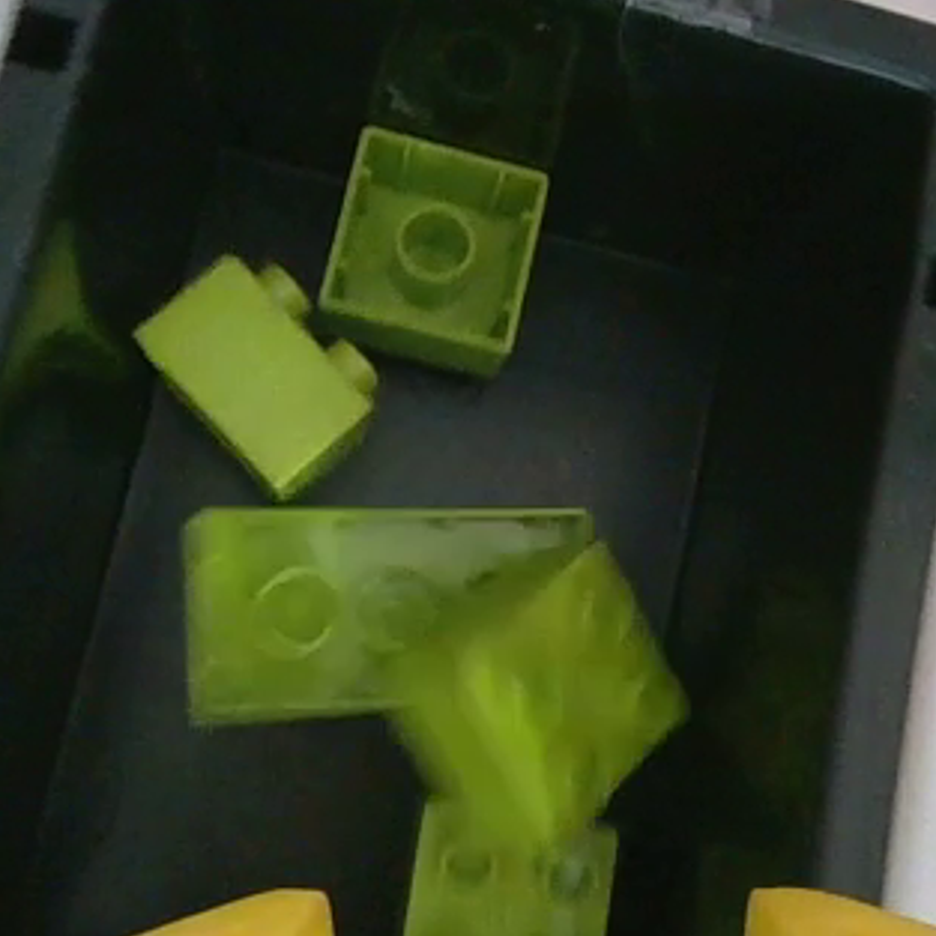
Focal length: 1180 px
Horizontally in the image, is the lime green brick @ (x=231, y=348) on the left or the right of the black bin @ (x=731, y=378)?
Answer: left
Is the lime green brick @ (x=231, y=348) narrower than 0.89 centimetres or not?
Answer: no
